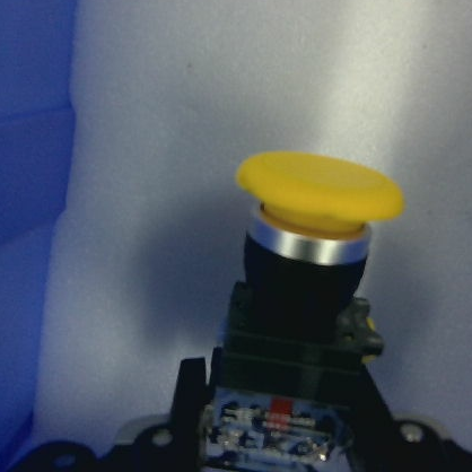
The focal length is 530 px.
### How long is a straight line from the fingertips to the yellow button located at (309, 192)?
66 mm

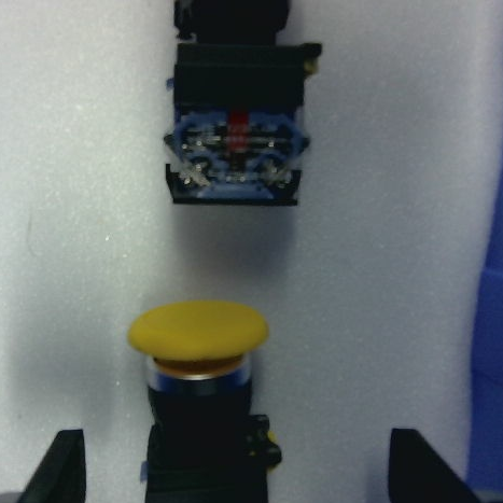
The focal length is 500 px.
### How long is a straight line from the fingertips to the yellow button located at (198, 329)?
46 mm

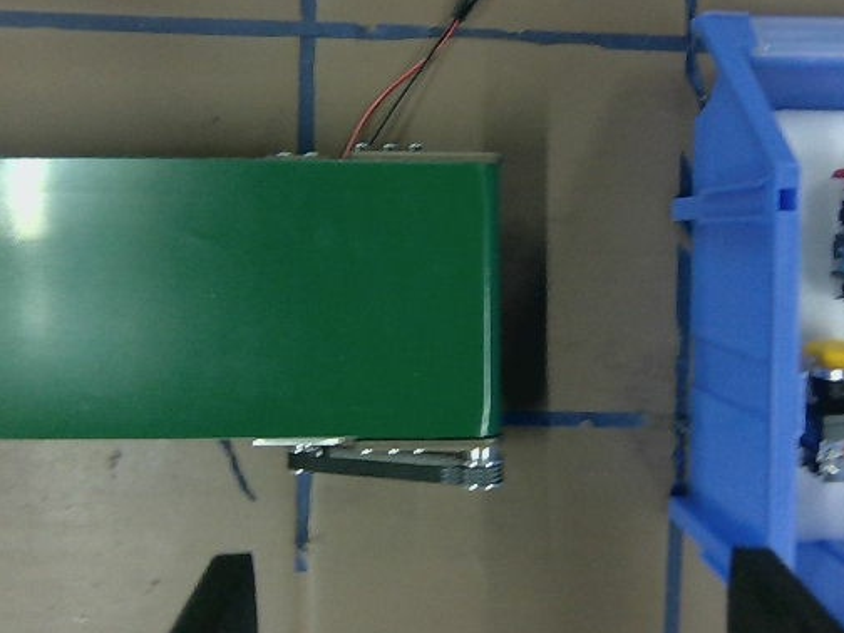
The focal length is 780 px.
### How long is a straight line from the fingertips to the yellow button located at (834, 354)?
377 mm

